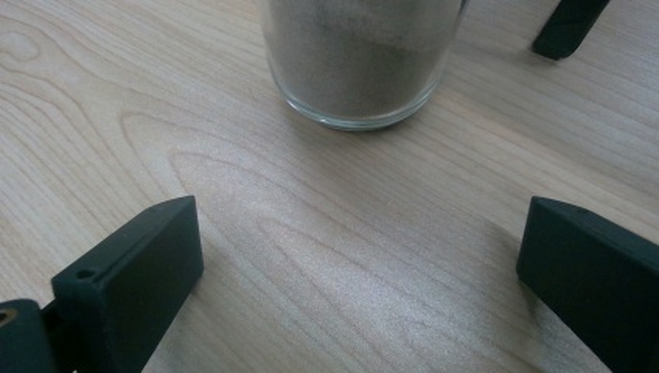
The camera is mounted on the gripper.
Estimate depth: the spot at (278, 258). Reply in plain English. Estimated at 0.071 m.
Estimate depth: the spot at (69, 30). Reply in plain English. Estimated at 0.104 m.
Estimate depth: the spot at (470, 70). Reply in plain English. Estimated at 0.096 m.
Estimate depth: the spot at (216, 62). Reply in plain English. Estimated at 0.098 m.
